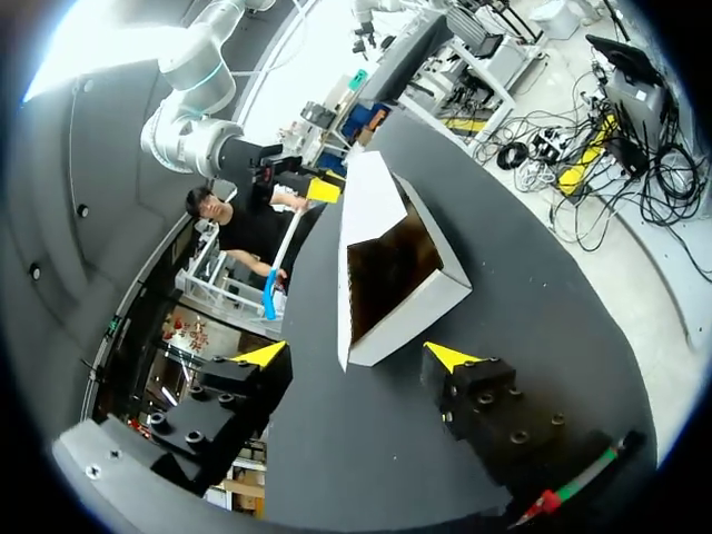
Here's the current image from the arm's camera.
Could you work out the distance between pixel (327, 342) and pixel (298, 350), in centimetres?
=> ~14.9 cm
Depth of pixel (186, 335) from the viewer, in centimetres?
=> ~250.6 cm
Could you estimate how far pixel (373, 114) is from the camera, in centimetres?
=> ~378.9 cm
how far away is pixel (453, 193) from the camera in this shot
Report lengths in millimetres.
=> ~221 mm
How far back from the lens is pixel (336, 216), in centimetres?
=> ~59.2 cm
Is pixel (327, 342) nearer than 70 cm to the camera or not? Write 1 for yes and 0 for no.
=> 1
